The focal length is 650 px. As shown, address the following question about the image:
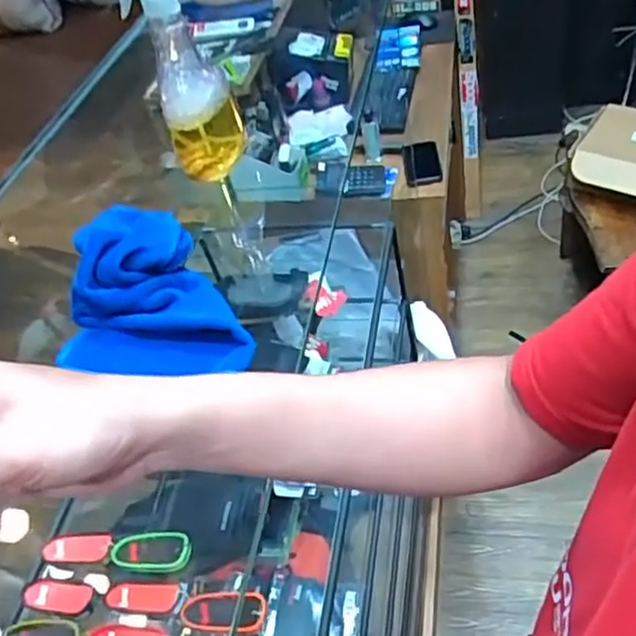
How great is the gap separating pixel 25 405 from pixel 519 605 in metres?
1.400

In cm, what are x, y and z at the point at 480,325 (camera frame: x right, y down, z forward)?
(52.0, 2.5, 200.7)

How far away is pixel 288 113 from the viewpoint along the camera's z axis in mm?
1505

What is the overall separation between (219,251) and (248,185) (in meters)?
0.207

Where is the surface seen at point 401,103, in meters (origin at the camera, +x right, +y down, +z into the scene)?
(0.201, -0.503, 1.515)

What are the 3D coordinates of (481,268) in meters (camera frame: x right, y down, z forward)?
(0.566, -0.170, 2.178)

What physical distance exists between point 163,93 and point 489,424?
17.55 inches

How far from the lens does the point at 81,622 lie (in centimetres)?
67.4

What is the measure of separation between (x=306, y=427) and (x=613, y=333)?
172 mm

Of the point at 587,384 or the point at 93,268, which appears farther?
the point at 93,268

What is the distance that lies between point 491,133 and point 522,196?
1.094 feet

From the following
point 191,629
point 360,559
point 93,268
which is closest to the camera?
point 93,268

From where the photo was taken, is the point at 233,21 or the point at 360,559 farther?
the point at 233,21

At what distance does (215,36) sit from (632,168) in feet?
3.261

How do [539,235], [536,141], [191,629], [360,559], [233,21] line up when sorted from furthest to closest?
[536,141]
[539,235]
[233,21]
[360,559]
[191,629]

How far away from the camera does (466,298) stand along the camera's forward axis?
6.853 feet

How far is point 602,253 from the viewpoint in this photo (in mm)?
1461

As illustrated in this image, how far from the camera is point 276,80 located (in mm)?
1489

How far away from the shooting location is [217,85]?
2.154 ft

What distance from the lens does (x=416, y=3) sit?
1818mm

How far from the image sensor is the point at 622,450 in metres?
0.328

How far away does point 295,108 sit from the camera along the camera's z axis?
151.5cm

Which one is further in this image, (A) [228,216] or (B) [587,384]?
(A) [228,216]
